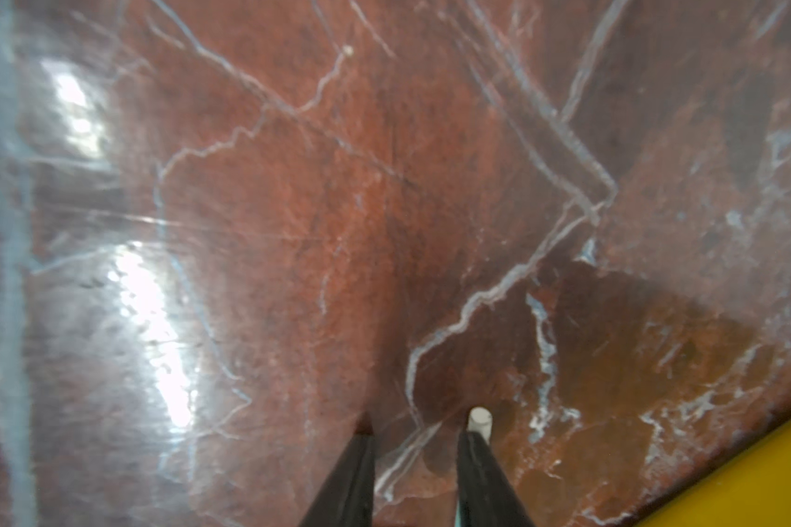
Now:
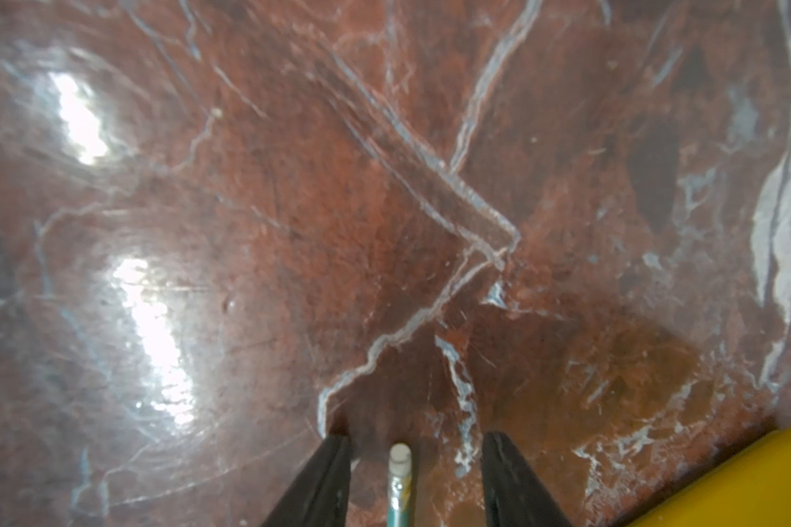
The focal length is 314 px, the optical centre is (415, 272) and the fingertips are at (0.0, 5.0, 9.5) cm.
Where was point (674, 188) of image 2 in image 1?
[763, 144]
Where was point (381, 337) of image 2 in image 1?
[476, 294]
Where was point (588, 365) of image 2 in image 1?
[664, 327]
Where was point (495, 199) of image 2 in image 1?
[599, 151]
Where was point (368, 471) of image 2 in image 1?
[447, 435]
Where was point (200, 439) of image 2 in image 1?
[291, 401]
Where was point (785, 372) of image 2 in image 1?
out of view
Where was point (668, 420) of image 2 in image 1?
[730, 386]
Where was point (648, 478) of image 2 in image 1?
[704, 445]
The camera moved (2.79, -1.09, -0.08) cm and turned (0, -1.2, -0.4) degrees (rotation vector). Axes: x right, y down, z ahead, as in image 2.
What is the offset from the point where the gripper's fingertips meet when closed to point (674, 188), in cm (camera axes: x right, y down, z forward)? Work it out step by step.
In image 1: (763, 144)
Lens distortion: small
Without the rotation = (763, 144) rotated by (0, 1.2, 0.4) degrees = (779, 143)
Parallax in x = 779 − 674 = 105 px
Pixels from centre = 779 − 415 = 364 px
Depth = (focal length × move right − pixels from centre × move ahead) / parallax = (314 × 2.79 − 364 × (-0.08)) / 105 = (876.06 − (-29.12)) / 105 = 905.18 / 105 = 8.6 cm
Right of the camera = (x − centre x) × depth / focal length = (674 − 415) × 8.6 / 314 = 7.1 cm
Down from the camera = (y − centre y) × depth / focal length = (188 − 272) × 8.6 / 314 = -2.3 cm
From the fingertips = (right, down, depth) − fingertips = (7.1, -2.3, 8.6) − (0.0, 5.0, 9.5) = (7.1, -7.3, -0.9) cm
Would closing now pinch that exact spot? no
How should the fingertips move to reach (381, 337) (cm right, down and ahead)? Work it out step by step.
In image 1: (476, 294)
Lens distortion: small
Without the rotation = (476, 294) rotated by (0, 1.2, 0.4) degrees = (483, 295)
Parallax in x = 483 − 381 = 102 px
Pixels from centre = 483 − 415 = 68 px
Depth = (focal length × move right − pixels from centre × move ahead) / parallax = (314 × 2.79 − 68 × (-0.08)) / 102 = (876.06 − (-5.44)) / 102 = 881.5 / 102 = 8.6 cm
Right of the camera = (x − centre x) × depth / focal length = (381 − 415) × 8.6 / 314 = -0.9 cm
Down from the camera = (y − centre y) × depth / focal length = (337 − 272) × 8.6 / 314 = 1.8 cm
From the fingertips = (right, down, depth) − fingertips = (-0.9, 1.8, 8.6) − (0.0, 5.0, 9.5) = (-0.9, -3.2, -0.9) cm
Would closing now pinch that exact spot? no
